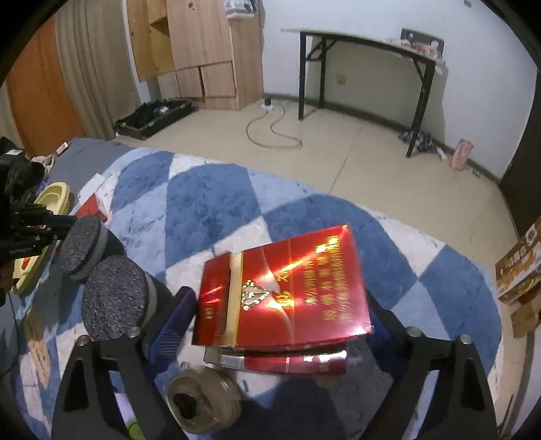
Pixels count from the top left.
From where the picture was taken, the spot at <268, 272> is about 10.3 cm away.
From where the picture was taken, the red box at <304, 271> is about 9.6 cm away.
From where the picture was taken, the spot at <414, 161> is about 116.2 cm away.
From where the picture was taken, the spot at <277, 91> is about 171.8 cm away.
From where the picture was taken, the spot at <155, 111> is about 154.2 cm away.
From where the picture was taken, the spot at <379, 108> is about 139.7 cm away.
